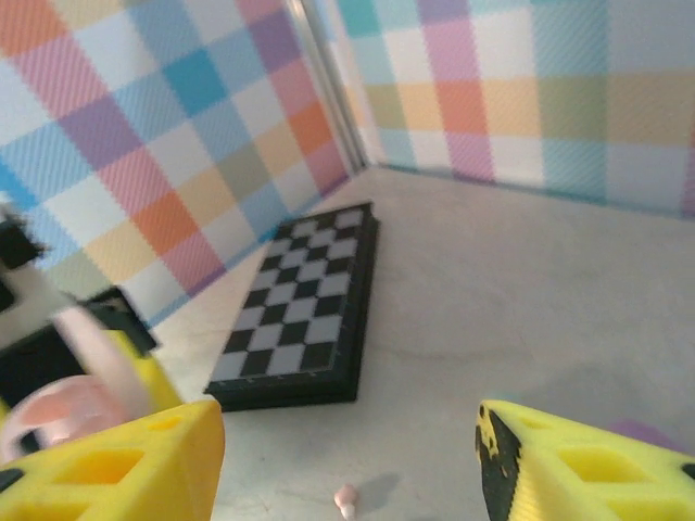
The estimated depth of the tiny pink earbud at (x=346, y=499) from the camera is 14.8 inches.
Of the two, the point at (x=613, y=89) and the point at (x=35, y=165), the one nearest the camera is the point at (x=613, y=89).
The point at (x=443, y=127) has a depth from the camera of 28.9 inches.
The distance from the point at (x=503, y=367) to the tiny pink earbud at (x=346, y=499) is 7.9 inches.
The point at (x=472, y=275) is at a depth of 21.9 inches.
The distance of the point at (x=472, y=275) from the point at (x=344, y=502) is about 12.4 inches.
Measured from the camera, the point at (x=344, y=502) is 14.8 inches away.
